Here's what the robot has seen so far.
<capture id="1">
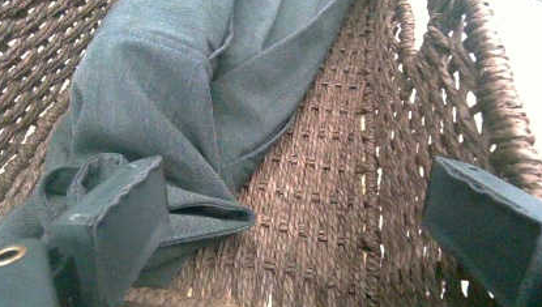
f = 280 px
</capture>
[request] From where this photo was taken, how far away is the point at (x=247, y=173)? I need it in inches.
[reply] It's roughly 8.1 inches from the lens.
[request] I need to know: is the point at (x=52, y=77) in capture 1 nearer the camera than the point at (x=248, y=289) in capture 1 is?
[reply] no
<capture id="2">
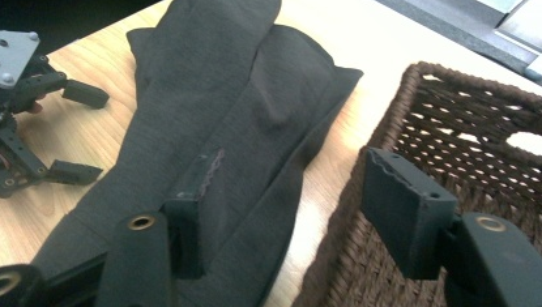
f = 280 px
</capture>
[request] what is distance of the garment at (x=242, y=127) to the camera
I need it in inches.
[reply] Estimated at 8.3 inches.
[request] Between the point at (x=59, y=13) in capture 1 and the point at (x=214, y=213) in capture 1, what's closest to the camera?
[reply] The point at (x=214, y=213) in capture 1 is closer.
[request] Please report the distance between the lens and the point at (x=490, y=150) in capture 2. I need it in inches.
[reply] 9.4 inches from the camera.
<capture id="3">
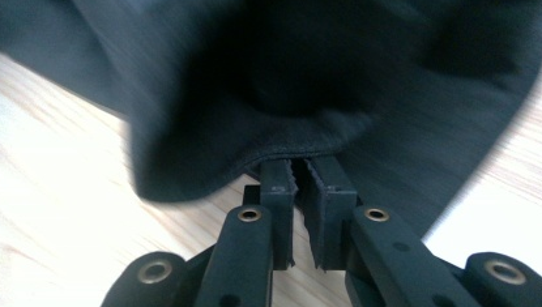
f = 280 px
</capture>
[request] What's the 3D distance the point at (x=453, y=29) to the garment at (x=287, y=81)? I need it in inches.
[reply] Roughly 3.1 inches in a straight line.
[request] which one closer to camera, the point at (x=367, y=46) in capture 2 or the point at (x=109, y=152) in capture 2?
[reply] I'd say the point at (x=109, y=152) in capture 2.
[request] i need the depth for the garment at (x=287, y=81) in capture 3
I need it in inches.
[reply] It's about 4.9 inches away.
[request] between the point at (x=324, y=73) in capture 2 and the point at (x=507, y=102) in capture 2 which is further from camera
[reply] The point at (x=324, y=73) in capture 2 is more distant.
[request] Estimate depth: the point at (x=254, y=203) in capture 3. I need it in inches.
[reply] The depth is 3.2 inches.
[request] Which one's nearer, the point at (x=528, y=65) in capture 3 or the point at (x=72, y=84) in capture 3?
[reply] The point at (x=528, y=65) in capture 3 is the nearer one.
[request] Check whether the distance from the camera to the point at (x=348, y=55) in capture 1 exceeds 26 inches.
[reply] no
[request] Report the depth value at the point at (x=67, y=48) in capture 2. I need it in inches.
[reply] About 14.8 inches from the camera.
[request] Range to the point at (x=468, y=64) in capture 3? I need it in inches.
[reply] 4.3 inches or so.
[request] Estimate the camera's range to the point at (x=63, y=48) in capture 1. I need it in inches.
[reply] Around 9.1 inches.
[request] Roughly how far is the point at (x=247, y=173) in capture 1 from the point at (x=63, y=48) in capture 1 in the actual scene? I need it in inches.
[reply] 7.3 inches
